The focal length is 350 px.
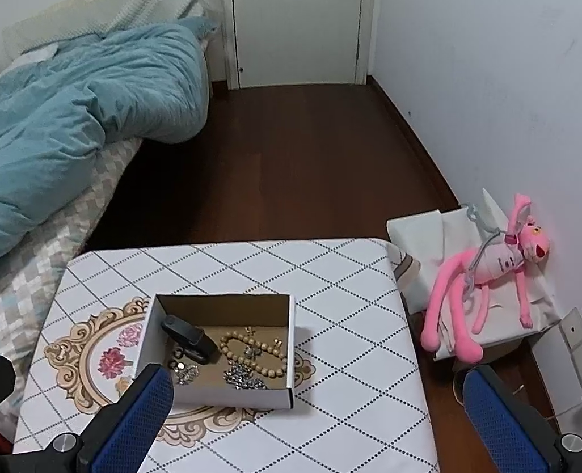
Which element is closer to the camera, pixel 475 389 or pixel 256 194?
pixel 475 389

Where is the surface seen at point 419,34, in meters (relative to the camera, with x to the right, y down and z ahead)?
(0.551, -0.925, 1.307)

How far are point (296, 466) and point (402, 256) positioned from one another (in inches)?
15.92

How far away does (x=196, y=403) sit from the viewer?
37.5 centimetres

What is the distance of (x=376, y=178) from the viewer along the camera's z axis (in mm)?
1444

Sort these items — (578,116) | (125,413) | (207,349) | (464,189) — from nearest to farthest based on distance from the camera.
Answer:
(125,413) → (207,349) → (578,116) → (464,189)

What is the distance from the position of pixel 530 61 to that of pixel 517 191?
1.205 ft

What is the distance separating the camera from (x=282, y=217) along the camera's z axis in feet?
4.203

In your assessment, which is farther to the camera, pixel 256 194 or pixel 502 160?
pixel 256 194

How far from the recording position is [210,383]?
0.399 metres

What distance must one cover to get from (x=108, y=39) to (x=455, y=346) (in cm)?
191.8

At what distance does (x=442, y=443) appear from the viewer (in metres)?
0.692

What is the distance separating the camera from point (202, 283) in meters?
0.513

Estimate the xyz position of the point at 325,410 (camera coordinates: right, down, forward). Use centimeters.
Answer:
(3.8, 20.2, 37.1)

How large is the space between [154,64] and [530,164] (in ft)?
4.213

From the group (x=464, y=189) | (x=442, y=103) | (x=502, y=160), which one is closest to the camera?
(x=502, y=160)

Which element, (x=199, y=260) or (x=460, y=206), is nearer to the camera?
(x=199, y=260)

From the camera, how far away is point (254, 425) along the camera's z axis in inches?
14.21

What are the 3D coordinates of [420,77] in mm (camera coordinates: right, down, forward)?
(570, -734, 1397)

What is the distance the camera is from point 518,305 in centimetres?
72.0

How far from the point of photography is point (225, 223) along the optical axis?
4.155 ft

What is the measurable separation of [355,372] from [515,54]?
90.1 cm

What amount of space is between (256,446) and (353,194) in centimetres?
113.8
